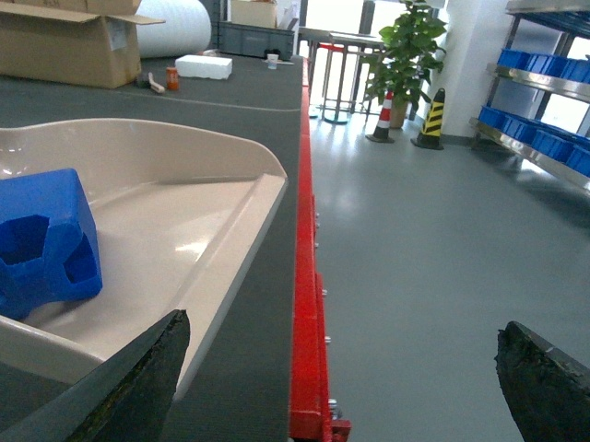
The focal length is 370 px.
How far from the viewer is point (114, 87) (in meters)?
1.422

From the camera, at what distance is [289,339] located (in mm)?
428

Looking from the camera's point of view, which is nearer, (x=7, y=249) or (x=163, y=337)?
(x=163, y=337)

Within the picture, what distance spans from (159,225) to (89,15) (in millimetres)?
1370

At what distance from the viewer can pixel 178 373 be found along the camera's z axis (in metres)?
0.093

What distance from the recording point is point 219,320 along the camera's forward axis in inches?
7.95

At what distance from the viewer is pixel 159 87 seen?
1.418 meters

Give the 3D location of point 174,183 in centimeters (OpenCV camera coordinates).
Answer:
(-11.3, -4.0, 32.7)

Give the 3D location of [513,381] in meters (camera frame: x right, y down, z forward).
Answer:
(0.051, 0.037, 0.089)

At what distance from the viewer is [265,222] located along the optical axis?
281 millimetres

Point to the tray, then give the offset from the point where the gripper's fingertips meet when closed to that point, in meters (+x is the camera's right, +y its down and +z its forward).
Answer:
[185,212], offset (-0.102, -0.036, 0.195)

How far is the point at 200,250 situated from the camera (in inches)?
10.29

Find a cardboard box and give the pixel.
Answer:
[64, 41]

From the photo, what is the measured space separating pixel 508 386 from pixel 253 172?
0.273 m

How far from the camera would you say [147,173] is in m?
0.323

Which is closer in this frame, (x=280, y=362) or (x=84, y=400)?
(x=84, y=400)

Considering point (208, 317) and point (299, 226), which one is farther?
point (299, 226)

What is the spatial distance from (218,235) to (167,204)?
64 millimetres

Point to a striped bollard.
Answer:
[431,115]

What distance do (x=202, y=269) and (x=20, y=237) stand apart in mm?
97

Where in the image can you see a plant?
(406, 47)
